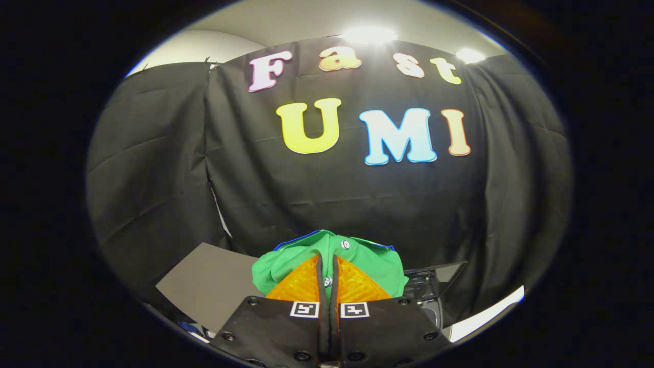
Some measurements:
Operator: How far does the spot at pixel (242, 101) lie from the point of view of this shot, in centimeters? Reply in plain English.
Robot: The spot at pixel (242, 101) lies at roughly 68.0 cm from the camera.
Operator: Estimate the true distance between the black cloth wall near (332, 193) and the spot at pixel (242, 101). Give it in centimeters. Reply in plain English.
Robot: The black cloth wall near (332, 193) and the spot at pixel (242, 101) are 75.5 cm apart.
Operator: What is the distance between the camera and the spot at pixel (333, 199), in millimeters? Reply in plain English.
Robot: Looking through the camera, the spot at pixel (333, 199) is about 835 mm away.
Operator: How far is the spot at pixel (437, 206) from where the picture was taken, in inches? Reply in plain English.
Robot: The spot at pixel (437, 206) has a depth from the camera of 30.3 in.
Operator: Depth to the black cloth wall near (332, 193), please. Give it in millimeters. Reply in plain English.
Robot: Relative to the camera, the black cloth wall near (332, 193) sits at a depth of 828 mm.
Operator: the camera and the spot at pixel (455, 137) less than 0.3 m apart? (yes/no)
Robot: no
